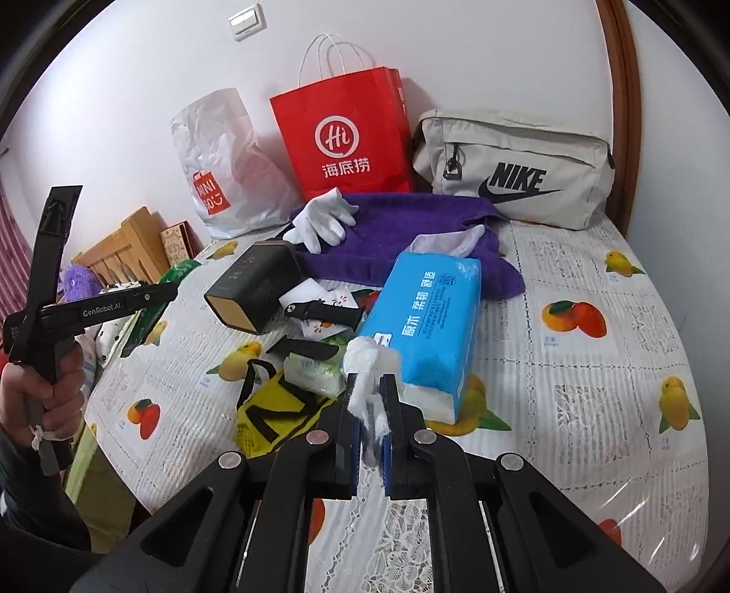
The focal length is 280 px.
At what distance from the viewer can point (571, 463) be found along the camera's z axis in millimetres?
155

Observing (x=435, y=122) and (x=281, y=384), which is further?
(x=435, y=122)

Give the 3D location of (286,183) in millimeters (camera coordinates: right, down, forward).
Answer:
(-181, -273, 539)

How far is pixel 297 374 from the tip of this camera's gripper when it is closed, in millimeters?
109

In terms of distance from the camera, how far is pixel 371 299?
1.122 feet

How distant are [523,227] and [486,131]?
169 millimetres

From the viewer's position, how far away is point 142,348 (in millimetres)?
368

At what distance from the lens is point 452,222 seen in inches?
16.58

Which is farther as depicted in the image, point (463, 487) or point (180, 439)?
point (180, 439)

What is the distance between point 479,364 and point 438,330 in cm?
7.1

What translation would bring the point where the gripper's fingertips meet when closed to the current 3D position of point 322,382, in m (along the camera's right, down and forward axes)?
(-0.038, 0.019, 0.081)

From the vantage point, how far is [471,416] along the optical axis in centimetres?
21.2

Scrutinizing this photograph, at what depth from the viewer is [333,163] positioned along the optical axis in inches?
19.06

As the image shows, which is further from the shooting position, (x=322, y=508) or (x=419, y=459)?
(x=322, y=508)

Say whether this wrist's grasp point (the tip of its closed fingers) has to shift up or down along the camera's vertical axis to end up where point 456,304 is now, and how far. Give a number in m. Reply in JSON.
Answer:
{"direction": "up", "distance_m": 0.042}

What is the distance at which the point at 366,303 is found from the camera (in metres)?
0.338

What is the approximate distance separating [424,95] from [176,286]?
1.829ft

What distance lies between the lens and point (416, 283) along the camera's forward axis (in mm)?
254

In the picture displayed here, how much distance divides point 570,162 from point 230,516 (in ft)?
1.723

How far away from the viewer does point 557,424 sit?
183mm

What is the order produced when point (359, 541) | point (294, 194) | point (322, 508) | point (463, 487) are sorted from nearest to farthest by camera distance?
1. point (463, 487)
2. point (359, 541)
3. point (322, 508)
4. point (294, 194)

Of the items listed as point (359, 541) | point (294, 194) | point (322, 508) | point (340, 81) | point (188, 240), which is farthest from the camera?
point (188, 240)

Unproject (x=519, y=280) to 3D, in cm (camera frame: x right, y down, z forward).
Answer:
(17.5, -3.5, 29.8)

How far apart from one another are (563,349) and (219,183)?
0.613 meters

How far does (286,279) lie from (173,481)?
295 millimetres

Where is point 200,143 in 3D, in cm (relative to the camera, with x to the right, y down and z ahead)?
(-33.3, -32.7, 40.2)

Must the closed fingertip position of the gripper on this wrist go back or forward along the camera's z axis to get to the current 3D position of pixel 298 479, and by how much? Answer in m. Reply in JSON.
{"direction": "back", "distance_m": 0.074}
